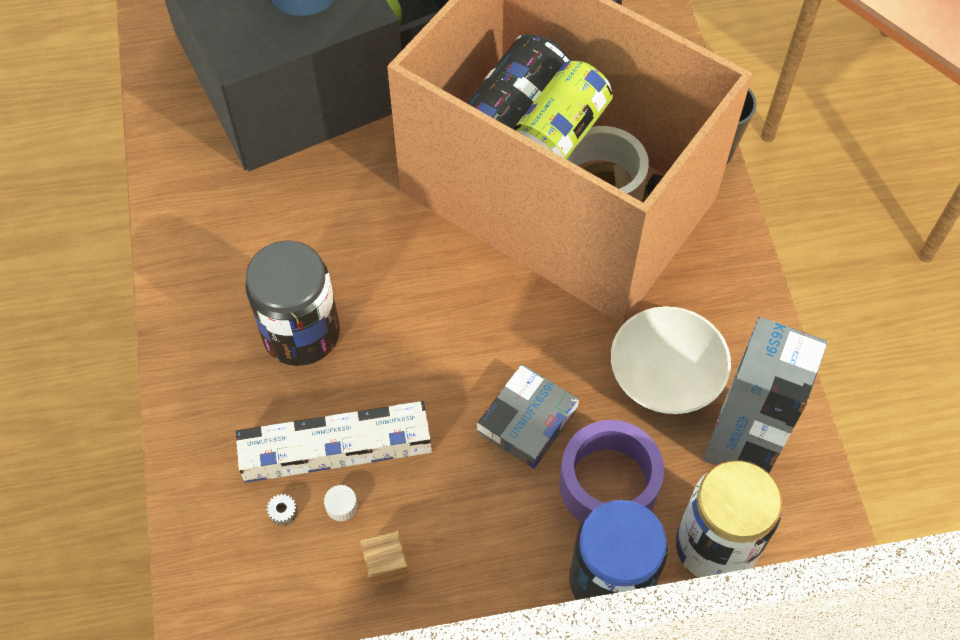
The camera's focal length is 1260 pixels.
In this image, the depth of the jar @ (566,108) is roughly 1.27 meters.
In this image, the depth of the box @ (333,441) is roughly 1.25 meters.
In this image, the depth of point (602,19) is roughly 1.30 meters.
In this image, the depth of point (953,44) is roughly 1.98 meters.
